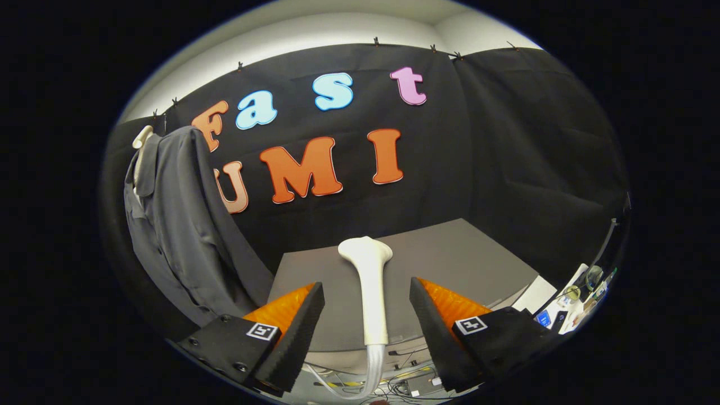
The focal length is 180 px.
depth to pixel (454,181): 107.6 cm
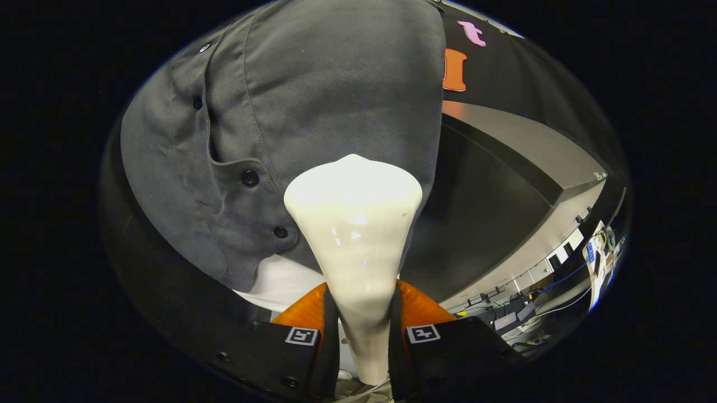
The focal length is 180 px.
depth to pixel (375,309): 10.4 cm
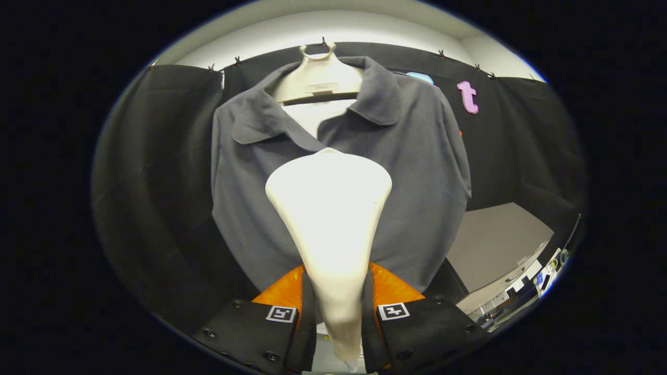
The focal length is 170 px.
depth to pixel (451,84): 67.6 cm
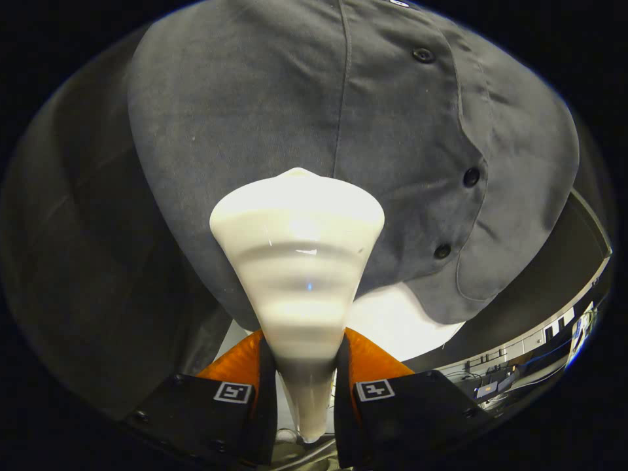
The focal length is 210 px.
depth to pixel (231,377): 7.7 cm
